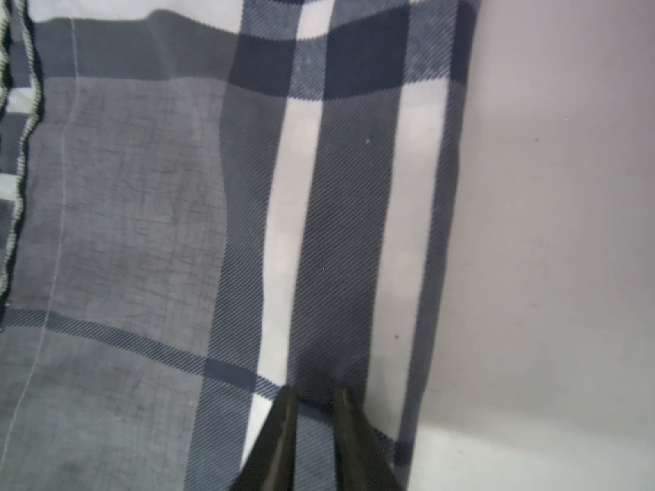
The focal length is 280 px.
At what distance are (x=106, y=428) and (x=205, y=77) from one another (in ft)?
0.48

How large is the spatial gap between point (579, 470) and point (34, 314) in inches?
8.97

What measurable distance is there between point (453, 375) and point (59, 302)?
0.556 feet

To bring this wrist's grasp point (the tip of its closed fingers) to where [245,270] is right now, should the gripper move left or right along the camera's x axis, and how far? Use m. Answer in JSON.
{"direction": "left", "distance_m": 0.025}

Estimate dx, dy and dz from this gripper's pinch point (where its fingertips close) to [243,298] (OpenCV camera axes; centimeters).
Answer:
(-2.6, -3.1, 1.1)

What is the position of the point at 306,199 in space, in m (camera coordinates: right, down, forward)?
(-0.008, -0.015, 0.099)

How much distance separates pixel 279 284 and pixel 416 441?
0.245 ft

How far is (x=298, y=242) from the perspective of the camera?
10.0 centimetres

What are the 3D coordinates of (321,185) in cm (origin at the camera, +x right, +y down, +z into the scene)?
(-0.3, -2.0, 9.8)

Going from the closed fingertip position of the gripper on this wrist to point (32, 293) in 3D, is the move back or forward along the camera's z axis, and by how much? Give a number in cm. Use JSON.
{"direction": "forward", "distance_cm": 2.4}

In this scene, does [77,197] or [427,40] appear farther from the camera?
[77,197]

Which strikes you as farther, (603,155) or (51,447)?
(51,447)

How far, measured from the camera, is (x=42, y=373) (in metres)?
0.12

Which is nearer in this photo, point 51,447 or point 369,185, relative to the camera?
point 369,185

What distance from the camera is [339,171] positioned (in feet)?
0.32

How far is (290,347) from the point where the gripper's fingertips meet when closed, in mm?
18

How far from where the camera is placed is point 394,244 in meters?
0.10

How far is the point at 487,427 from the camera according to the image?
4.04 inches

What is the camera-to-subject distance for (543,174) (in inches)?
3.88

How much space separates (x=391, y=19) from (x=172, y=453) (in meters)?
0.18

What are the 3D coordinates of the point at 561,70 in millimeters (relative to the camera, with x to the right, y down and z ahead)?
(77, -54, 97)

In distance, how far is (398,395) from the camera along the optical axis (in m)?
0.10

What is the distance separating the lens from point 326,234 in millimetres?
98

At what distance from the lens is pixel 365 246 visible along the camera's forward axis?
0.10 meters

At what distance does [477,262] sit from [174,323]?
0.12 meters
